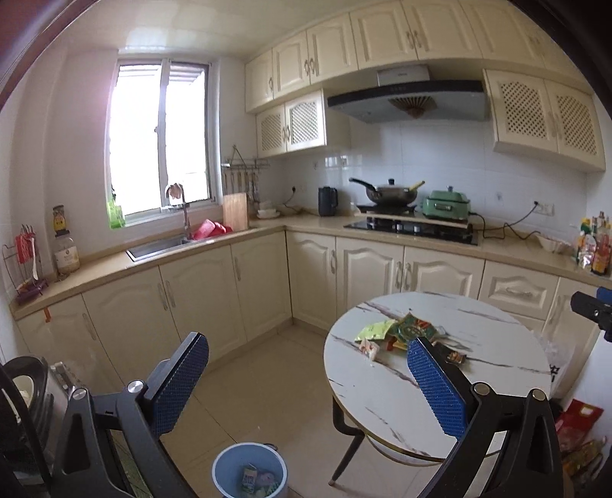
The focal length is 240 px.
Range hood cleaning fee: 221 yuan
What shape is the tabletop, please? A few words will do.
Round
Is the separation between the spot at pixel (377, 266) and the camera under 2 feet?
No
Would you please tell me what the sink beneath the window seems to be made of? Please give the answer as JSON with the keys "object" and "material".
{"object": "sink", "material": "metal, likely stainless steel"}
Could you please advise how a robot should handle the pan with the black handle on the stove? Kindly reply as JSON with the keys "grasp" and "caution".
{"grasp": "Hold it firmly by the handle and keep it level", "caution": "It may be hot or have something in it, so check first and move it slowly"}
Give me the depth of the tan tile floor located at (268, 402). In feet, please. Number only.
3.7
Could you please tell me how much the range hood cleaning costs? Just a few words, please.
221 yuan
